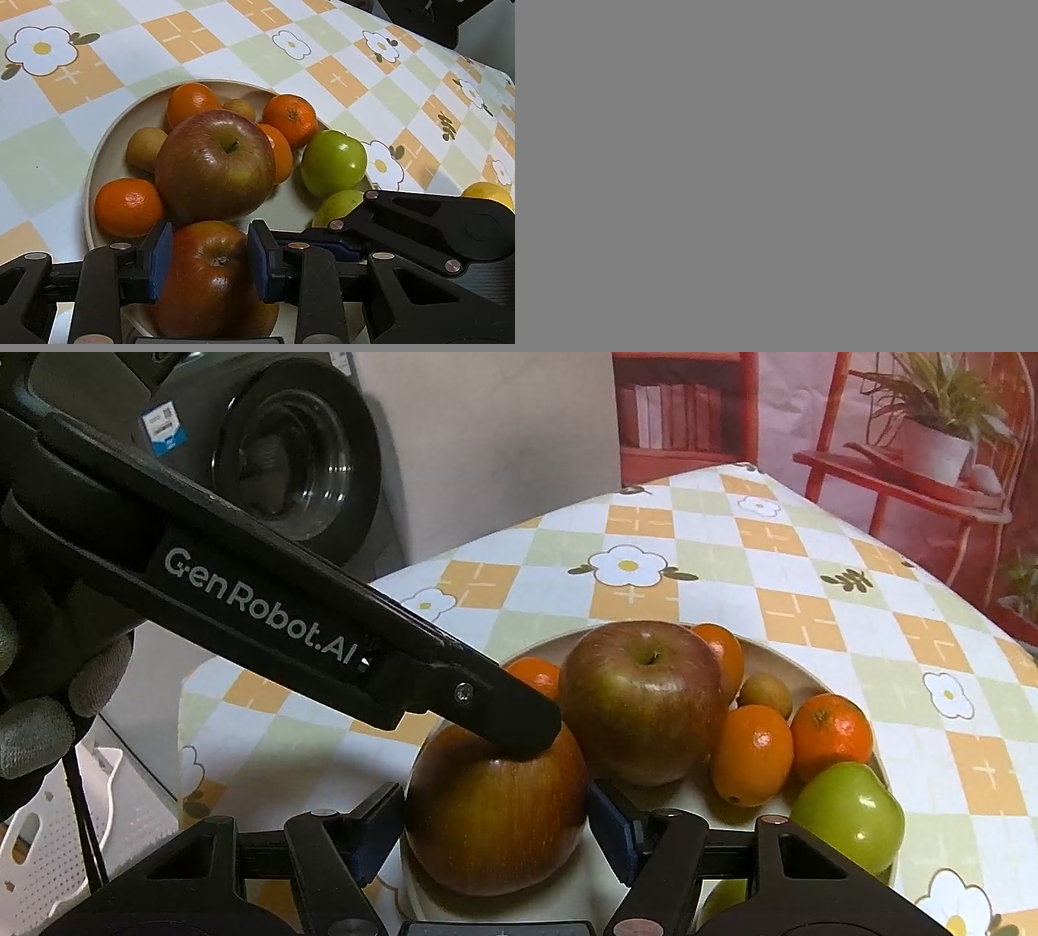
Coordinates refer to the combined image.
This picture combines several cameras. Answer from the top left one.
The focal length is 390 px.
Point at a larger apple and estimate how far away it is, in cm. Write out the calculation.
Location: (216, 166)
Opposite edges: (154, 175), (274, 156)
Size in the image = sqrt((274 - 154)^2 + (175 - 156)^2) = 121 px
Actual size ≈ 6.2 cm
Depth = focal length * actual size / size in the image = 390 * 6.2 / 121 = 20.0 cm
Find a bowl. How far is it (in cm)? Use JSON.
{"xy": [103, 150], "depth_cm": 21.4}
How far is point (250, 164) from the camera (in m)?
0.191
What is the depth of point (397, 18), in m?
1.268
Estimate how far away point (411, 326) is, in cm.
6.1
